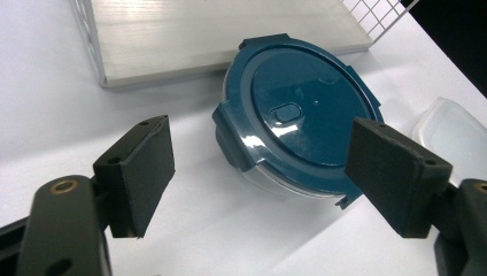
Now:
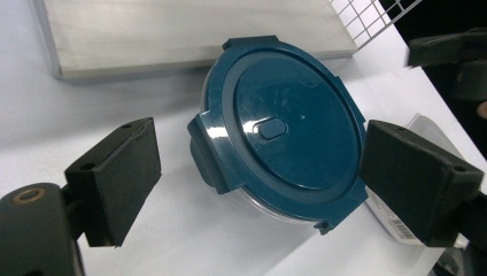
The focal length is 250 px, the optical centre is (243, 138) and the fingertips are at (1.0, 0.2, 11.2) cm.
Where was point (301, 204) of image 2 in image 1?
[320, 178]
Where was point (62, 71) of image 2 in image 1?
[107, 81]
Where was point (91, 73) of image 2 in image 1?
[129, 80]
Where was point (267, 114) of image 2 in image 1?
[282, 101]
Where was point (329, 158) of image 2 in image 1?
[344, 138]
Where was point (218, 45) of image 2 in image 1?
[236, 48]
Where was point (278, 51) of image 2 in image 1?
[290, 46]
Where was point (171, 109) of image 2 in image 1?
[198, 107]
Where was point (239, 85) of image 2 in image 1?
[255, 78]
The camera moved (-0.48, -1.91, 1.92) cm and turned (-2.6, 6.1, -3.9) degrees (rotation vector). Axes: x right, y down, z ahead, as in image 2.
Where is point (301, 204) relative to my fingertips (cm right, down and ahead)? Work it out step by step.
Same point in image 1: (320, 178)
Lens distortion: small
With the camera's turn undone = (320, 178) rotated by (2.6, -6.1, 3.9) degrees = (289, 170)
Shift in y = 170 - 204 = -34 px
Pixels from centre = 170 - 138 = 32 px
Depth = (focal length × move down - pixels from centre × move ahead) / shift = (250 × (-1.91) - 32 × 1.92) / (-34) = (-477.5 - 61.44) / (-34) = -538.94 / (-34) = 15.9 cm
Right of the camera = (x - centre x) × depth / focal length = (301 - 243) × 15.9 / 250 = 3.7 cm
Down from the camera = (y - centre y) × depth / focal length = (204 - 138) × 15.9 / 250 = 4.2 cm
Offset = (right, down, depth) - fingertips = (3.7, 4.2, 15.9) - (1.0, 0.2, 11.2) = (2.7, 4.0, 4.7) cm
Between the fingers? no
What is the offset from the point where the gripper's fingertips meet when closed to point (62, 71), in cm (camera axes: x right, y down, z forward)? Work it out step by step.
Same point in image 1: (107, 81)
Lens distortion: small
With the camera's turn undone = (107, 81) rotated by (2.6, -6.1, 3.9) degrees = (73, 54)
Shift in y = 54 - 71 = -17 px
Pixels from centre = 54 - 138 = -84 px
Depth = (focal length × move down - pixels from centre × move ahead) / shift = (250 × (-1.91) - (-84) × 1.92) / (-17) = (-477.5 - (-161.28)) / (-17) = -316.22 / (-17) = 18.6 cm
Right of the camera = (x - centre x) × depth / focal length = (62 - 243) × 18.6 / 250 = -13.5 cm
Down from the camera = (y - centre y) × depth / focal length = (71 - 138) × 18.6 / 250 = -5.0 cm
Offset = (right, down, depth) - fingertips = (-13.5, -5.0, 18.6) - (1.0, 0.2, 11.2) = (-14.5, -5.2, 7.4) cm
Between the fingers? no
